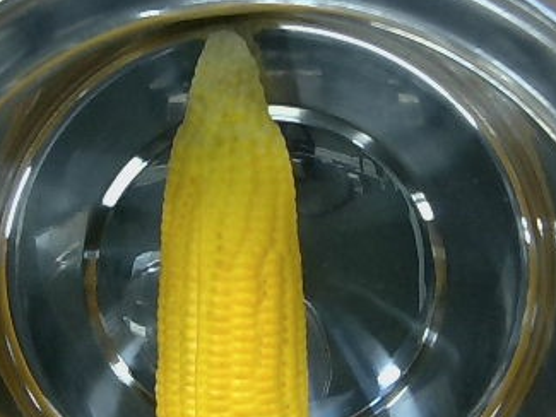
### Depth-wise, how much farther is the spot at (x=543, y=405) than the spot at (x=485, y=21)? Answer in a sentence.
It's 0.086 meters deeper.

### Along the viewing direction, how far away is the spot at (x=175, y=209)? Answer in a sentence.
I'd estimate 0.240 meters.

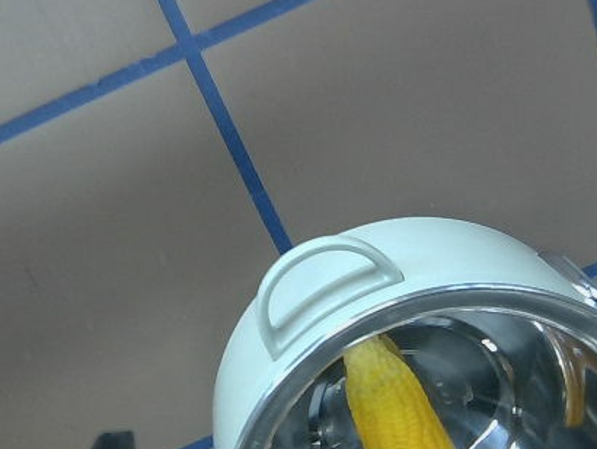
### Depth-wise, how much farther is the spot at (x=396, y=433) than the spot at (x=273, y=385)? Answer in a sentence.
It's 0.065 meters deeper.

### Along the viewing direction, how far away is the spot at (x=191, y=254)? Answer in a sentence.
I'd estimate 0.428 meters.

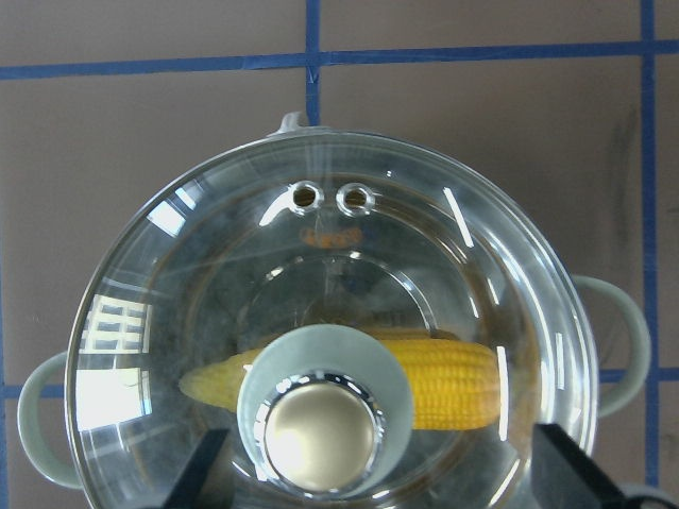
### Depth-wise, how much farther is the spot at (x=617, y=165) than the spot at (x=142, y=349)? Answer in a sentence.
It's 0.104 meters deeper.

### Along the viewing direction, how far away is the spot at (x=156, y=242)? Answer in a sentence.
I'd estimate 0.234 meters.

